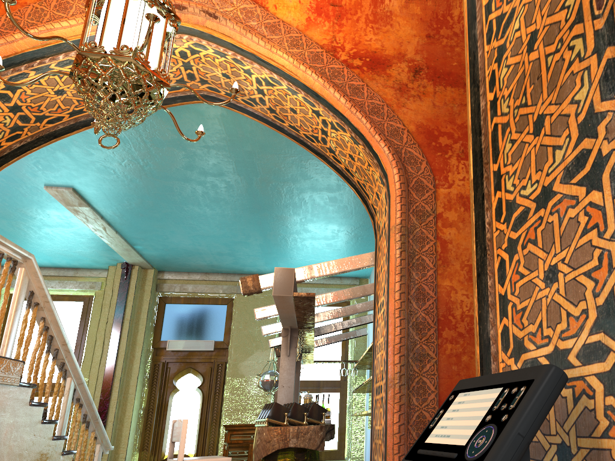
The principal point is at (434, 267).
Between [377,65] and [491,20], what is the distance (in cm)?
286

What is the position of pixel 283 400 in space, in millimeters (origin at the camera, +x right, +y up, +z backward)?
(-1647, -1507, -5796)

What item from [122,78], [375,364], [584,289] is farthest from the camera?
[375,364]

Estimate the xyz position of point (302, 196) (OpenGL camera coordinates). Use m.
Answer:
(-1.90, 1.03, -7.48)

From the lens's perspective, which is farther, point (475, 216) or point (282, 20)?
point (282, 20)

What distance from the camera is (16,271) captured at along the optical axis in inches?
219

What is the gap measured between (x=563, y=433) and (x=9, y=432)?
21.1ft

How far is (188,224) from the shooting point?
839cm

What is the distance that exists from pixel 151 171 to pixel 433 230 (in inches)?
181

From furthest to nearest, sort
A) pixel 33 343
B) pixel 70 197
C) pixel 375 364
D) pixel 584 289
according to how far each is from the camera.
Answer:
pixel 33 343 > pixel 70 197 > pixel 375 364 > pixel 584 289

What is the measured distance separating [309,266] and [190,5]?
239cm

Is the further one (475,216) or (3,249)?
(3,249)

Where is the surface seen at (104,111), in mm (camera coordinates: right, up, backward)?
(-1764, 832, -2740)

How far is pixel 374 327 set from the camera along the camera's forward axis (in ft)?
15.6

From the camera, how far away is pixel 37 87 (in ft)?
13.6

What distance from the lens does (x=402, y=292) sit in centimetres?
376

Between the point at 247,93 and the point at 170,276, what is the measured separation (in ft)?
24.2

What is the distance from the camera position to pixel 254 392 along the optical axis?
10.7 meters

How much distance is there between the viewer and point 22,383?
547 centimetres

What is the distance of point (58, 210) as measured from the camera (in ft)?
25.4

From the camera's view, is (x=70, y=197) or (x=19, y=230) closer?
(x=70, y=197)

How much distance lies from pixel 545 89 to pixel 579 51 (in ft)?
0.55

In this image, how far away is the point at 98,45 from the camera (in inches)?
106
